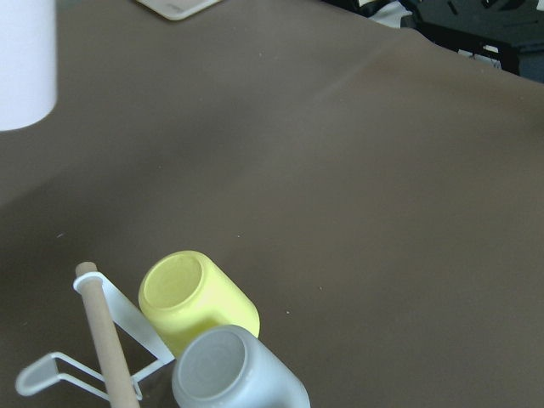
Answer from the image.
Input: Report the depth value at the point at (306, 376). No need to be exact.
Output: Somewhere near 37 cm.
Input: how far away is the point at (142, 388) from the camera in this shot
No need to be exact.
Output: 39 cm from the camera.
Input: Identify whichever of the point at (77, 281) and the point at (472, 76) lies farther from the camera.
Output: The point at (472, 76) is further away.
Input: distance from camera to the point at (532, 318)? No need to be exact.
Output: 37 cm from the camera.
Input: Estimate depth: the point at (497, 34). No need to be exact.
Output: Estimated at 63 cm.
Input: So how far is the point at (532, 318) from the point at (472, 76)? No need to be exact.
Output: That's roughly 39 cm.
